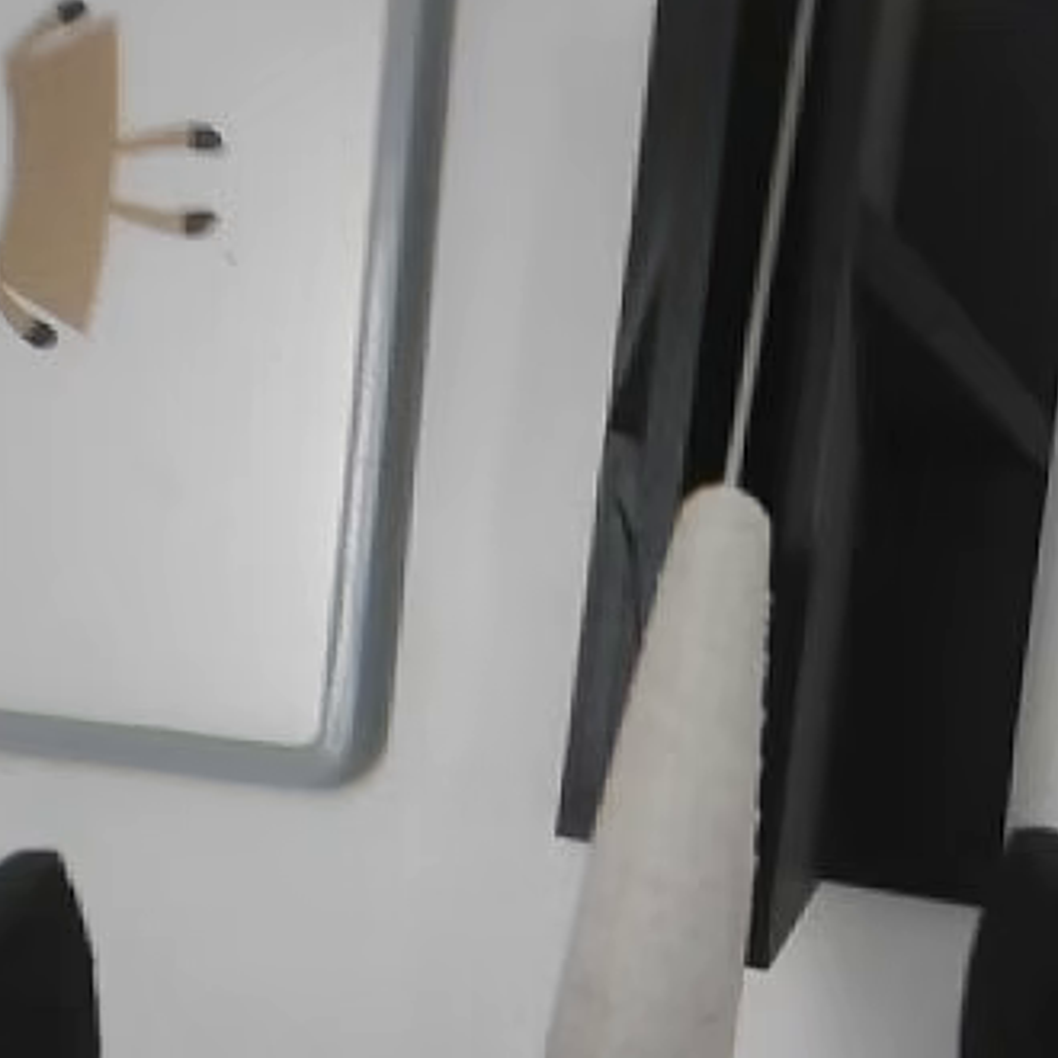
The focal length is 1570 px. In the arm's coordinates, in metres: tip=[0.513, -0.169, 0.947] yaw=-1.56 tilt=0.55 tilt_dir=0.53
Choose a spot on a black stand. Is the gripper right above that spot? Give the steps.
Black stand: pixel (912, 453)
Where the gripper would land: (613, 925)
Error right in the picture: about 0.024 m
Error up in the picture: about 0.063 m
Picture right, in the arm's axes = (cos(yaw), sin(yaw)) = (cos(-1.56), sin(-1.56)) = (0.011, -1.000)
Picture up, in the arm's axes = (-sin(yaw), cos(yaw)) = (1.000, 0.011)
Move = error right * picture right + error up * picture up = 0.024 * (0.011, -1.000) + 0.063 * (1.000, 0.011) = (0.063, -0.023) m
Goal = tip + move = (0.513, -0.169) + (0.063, -0.023) = (0.576, -0.192) m
Distance to move = sqrt(0.063^2 + (-0.023)^2) = 0.067 m
Lined up (within 0.02 m)? 0.067 >= 0.02, so no
